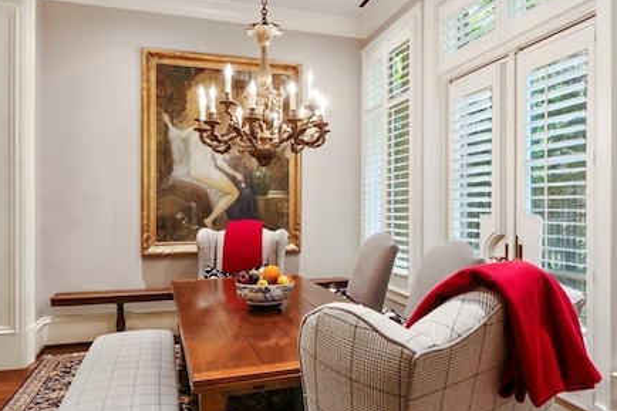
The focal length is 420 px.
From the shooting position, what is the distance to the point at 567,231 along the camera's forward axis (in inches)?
86.8

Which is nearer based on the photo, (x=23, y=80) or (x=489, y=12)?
(x=489, y=12)

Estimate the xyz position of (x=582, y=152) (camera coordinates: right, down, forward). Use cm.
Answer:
(136, -26, 210)

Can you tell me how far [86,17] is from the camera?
374 cm

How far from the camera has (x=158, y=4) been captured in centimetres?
387

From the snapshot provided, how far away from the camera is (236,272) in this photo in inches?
138

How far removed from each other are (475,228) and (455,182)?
0.38 m

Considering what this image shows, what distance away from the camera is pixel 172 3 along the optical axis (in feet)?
12.8

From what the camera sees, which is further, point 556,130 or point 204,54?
point 204,54

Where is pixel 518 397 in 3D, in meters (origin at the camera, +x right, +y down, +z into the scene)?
(0.43, 0.39, 0.86)

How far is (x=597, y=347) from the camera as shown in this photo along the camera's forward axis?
1.96 metres

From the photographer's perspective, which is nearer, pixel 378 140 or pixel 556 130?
pixel 556 130

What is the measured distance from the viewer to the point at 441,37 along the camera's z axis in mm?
3206

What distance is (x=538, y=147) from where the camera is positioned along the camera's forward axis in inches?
93.2

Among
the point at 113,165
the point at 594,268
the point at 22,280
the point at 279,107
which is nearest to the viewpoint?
the point at 594,268

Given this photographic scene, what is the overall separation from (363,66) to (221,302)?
3.09 m

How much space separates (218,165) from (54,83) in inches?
60.4

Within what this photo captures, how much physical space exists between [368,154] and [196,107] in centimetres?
174

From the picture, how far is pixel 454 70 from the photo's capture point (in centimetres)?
306

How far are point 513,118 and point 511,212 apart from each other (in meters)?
0.56

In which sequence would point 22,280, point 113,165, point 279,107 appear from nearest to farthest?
point 279,107
point 22,280
point 113,165

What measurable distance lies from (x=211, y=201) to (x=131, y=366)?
2200 mm

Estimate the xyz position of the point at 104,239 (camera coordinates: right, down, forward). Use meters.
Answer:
(-1.81, 0.30, 3.77)
